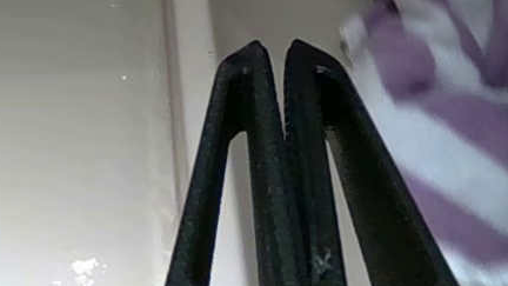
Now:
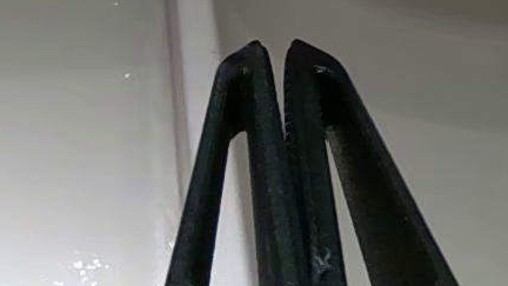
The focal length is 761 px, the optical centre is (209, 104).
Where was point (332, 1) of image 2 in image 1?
[328, 3]
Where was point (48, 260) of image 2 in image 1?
[46, 260]
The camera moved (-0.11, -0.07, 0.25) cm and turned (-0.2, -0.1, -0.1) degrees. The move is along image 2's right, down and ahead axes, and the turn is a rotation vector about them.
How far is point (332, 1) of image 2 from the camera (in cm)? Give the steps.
Match in image 1: (328, 3)
Lens distortion: small
Corrected for the turn = (328, 3) rotated by (0.2, 0.1, 0.1) degrees = (330, 0)
Disparity in x = 330 − 332 = -2 px, too small to triangulate
Depth by eye ≈ 44.6 cm
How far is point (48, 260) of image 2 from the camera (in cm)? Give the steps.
Match in image 1: (46, 260)
Lens distortion: small
Corrected for the turn = (46, 260) rotated by (0.2, 0.1, 0.1) degrees = (47, 257)
Disparity in y = 257 − 260 = -3 px, too small to triangulate
Depth by eye ≈ 30.1 cm
